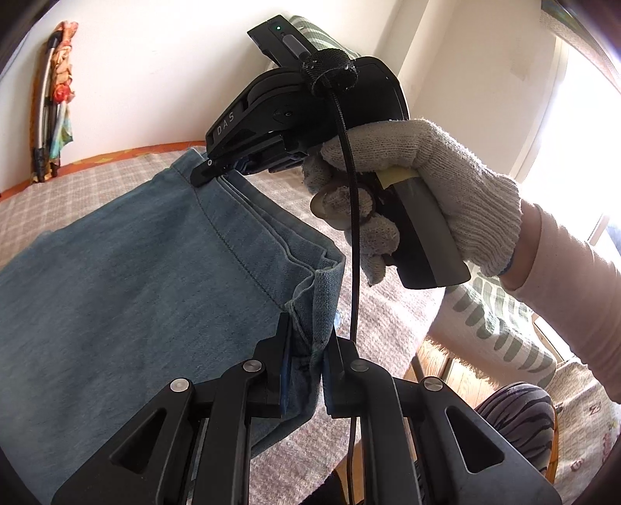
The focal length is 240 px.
**Question:** Looking at this photo, what's the depth of point 439,342? Roughly is fine.
**Answer:** About 42 cm

**Question:** What's the distance to point 251,91 from the camera position? Roughly is fine.
**Answer:** About 10 cm

**Question:** Relative to point 338,440, how far back does point 417,93 sit? Roughly is fine.
**Answer:** About 82 cm

**Question:** What's the 3D distance point 251,91 to point 291,334? Roughly is fine.
**Answer:** About 12 cm

**Question:** Camera distance of point 210,237? Roughly is fine.
**Answer:** About 16 cm

